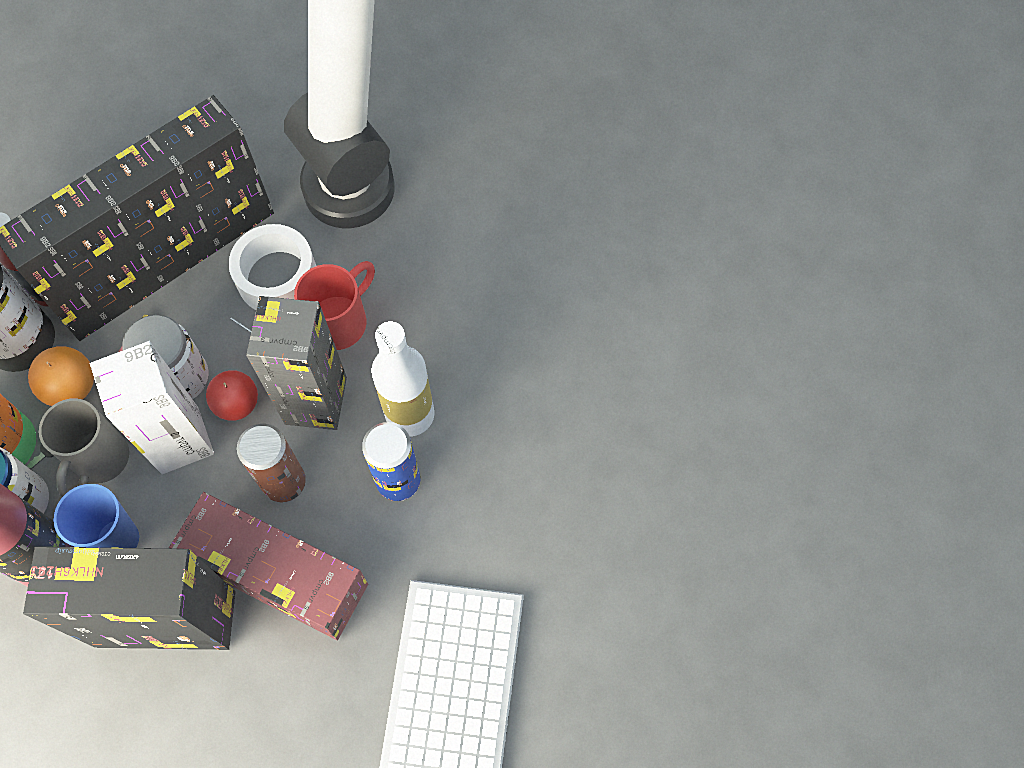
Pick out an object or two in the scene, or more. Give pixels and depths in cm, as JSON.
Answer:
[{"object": "mug", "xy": [338, 298], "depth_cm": 145.0}]

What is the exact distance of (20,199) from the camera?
4.962ft

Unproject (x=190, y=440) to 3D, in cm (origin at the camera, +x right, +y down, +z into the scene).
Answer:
(-36.9, 6.5, 131.6)

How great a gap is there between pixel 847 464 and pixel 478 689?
0.510 metres

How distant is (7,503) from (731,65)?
1.076 metres

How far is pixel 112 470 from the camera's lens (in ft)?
4.431

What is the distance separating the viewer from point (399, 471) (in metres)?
1.254

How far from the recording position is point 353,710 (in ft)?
4.152

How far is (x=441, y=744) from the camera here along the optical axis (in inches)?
48.62

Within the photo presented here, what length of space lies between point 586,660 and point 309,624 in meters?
0.312

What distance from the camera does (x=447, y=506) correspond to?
1352 millimetres

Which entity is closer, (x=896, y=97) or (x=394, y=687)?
(x=394, y=687)

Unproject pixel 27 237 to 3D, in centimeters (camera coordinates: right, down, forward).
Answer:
(-53.5, -16.2, 126.8)

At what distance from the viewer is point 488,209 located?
1502 millimetres

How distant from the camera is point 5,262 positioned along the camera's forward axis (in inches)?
53.05

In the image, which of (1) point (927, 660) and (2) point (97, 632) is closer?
(2) point (97, 632)

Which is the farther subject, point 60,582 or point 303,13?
point 303,13

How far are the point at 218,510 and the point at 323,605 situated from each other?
0.162 meters
